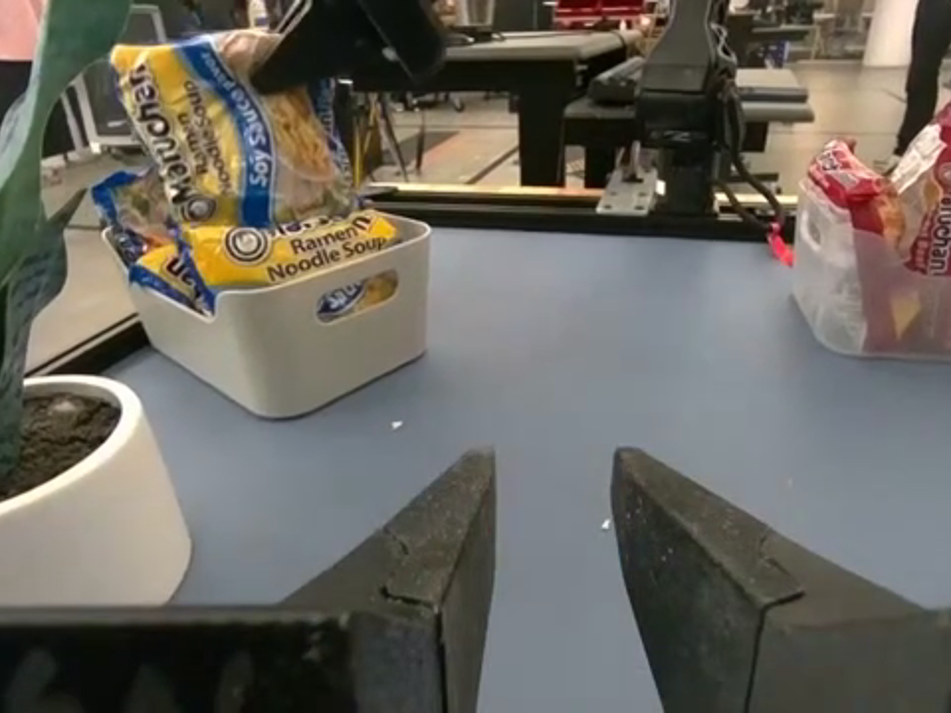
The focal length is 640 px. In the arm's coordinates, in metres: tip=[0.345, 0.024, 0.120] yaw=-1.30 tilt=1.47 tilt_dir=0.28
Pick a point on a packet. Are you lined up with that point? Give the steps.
Packet: at (246, 151)
Where the gripper would land if it went straight down: below the image
Error right in the image ≈ -0.153 m
Error up in the image ≈ 0.283 m
Image right, in the arm's axes = (cos(yaw), sin(yaw)) = (cos(-1.30), sin(-1.30)) = (0.267, -0.964)
Image up, in the arm's axes = (-sin(yaw), cos(yaw)) = (0.964, 0.267)
Move = error right * image right + error up * image up = -0.153 * (0.267, -0.964) + 0.283 * (0.964, 0.267) = (0.232, 0.223) m
Target = tip + move = (0.345, 0.024) + (0.232, 0.223) = (0.577, 0.247) m
Distance to move = sqrt(0.232^2 + 0.223^2) = 0.322 m
Lined up (within 0.02 m)? 0.322 >= 0.02, so no
